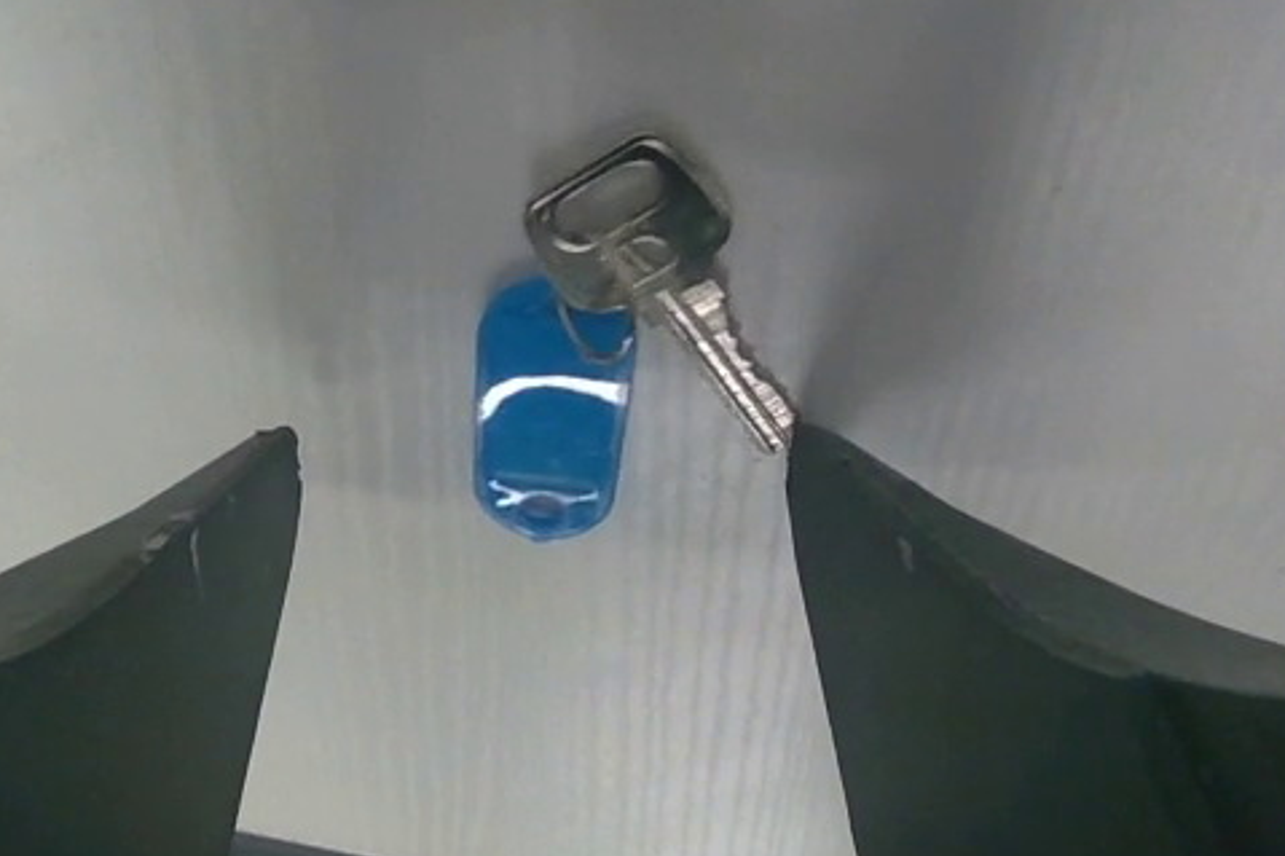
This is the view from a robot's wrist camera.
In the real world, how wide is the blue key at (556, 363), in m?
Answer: 0.022 m
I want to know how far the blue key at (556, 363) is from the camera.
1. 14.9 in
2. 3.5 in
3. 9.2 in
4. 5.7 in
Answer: 4. 5.7 in
